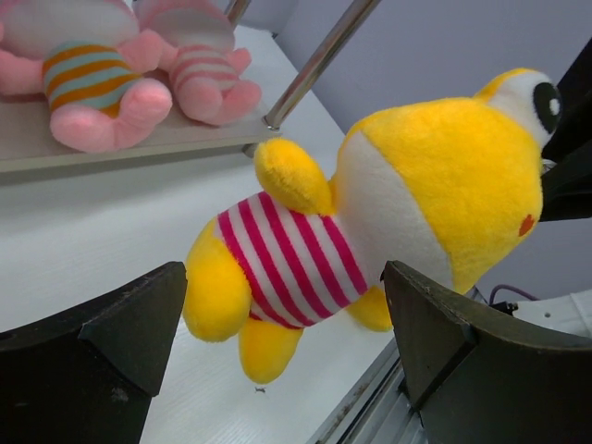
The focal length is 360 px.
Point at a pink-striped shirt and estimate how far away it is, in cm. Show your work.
Pixel: (294, 256)
Edges: (258, 194), (319, 321)
Size in pixels = sqrt((319 - 258)^2 + (321 - 194)^2) = 141 px
Physical size ≈ 7.1 cm
Depth = focal length * physical size / size in pixels = 360 * 7.1 / 141 = 18.1 cm
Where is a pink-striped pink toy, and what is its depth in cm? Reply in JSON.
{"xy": [202, 62], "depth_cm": 39.4}
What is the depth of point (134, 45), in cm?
32.2
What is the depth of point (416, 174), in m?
0.146
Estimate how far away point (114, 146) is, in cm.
31.2
